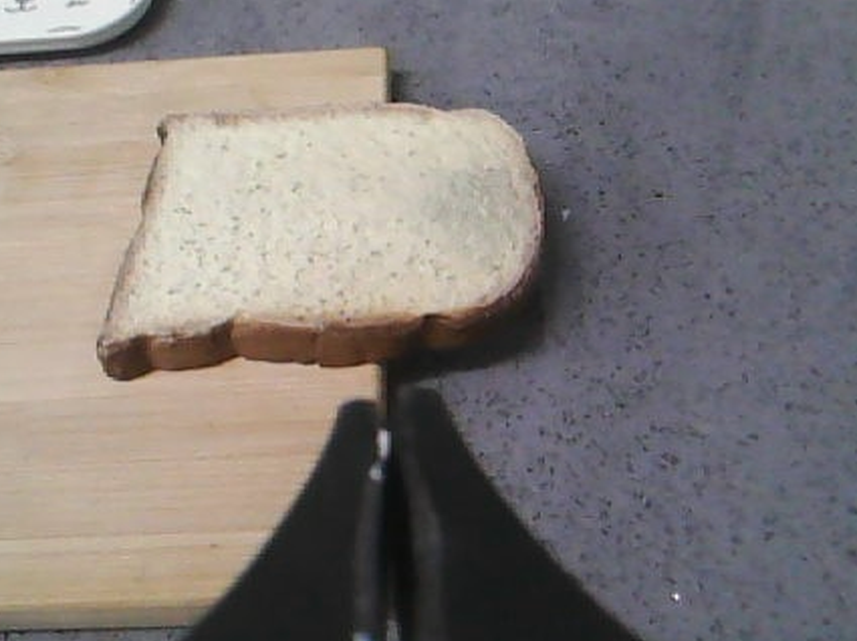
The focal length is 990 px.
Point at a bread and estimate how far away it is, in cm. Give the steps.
Position in the image: (331, 236)
Opposite edges: (128, 248), (541, 226)
Size in pixels = √((541 − 128)² + (248 − 226)²) = 414 px
Actual size ≈ 13.5 cm
Distance from the camera = focal length × actual size / size in pixels = 990 × 13.5 / 414 = 32.3 cm
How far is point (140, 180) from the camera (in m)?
0.377
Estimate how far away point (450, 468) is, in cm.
9.3
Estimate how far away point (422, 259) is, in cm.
31.2
